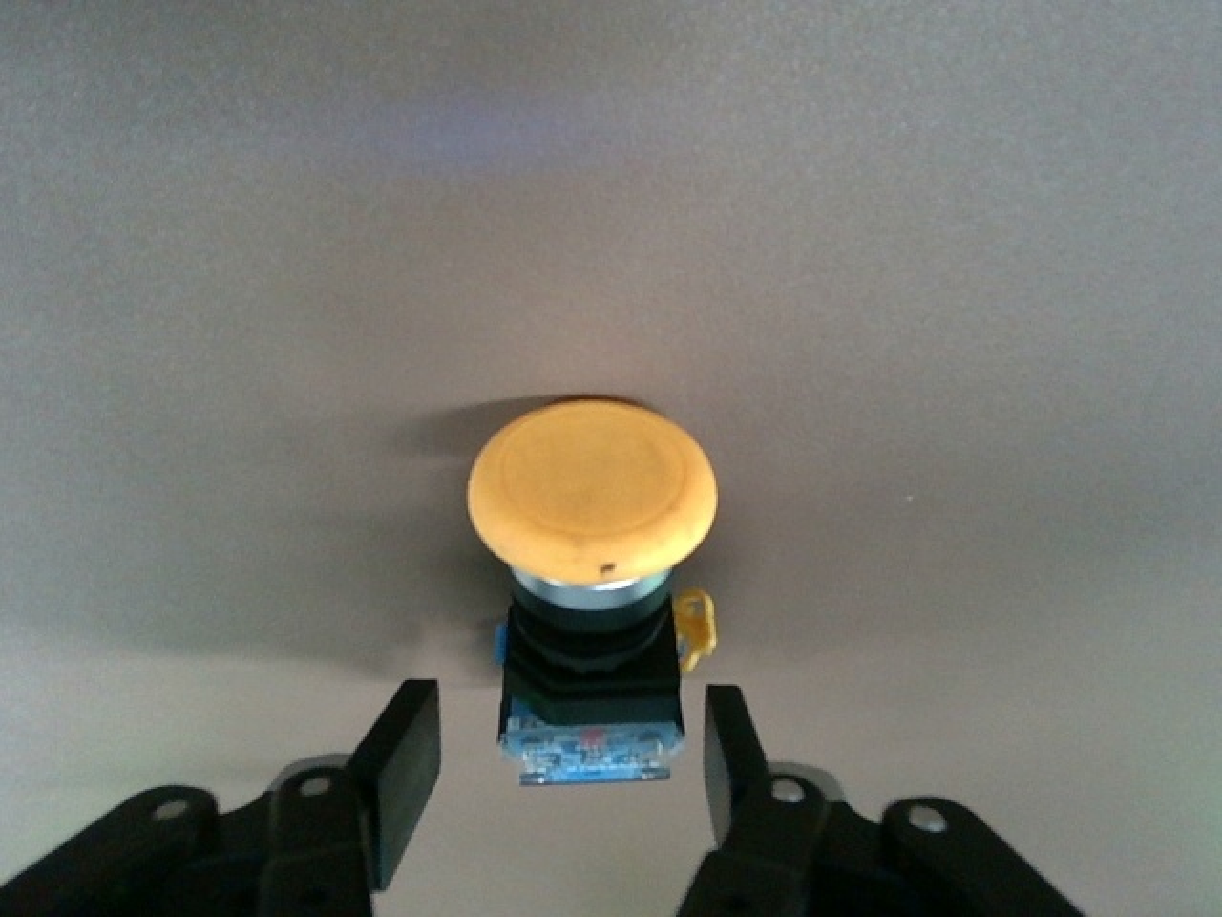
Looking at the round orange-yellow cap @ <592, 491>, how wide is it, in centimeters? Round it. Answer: Looks like 4 cm.
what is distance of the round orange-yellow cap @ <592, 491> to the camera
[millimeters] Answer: It's about 107 mm away.
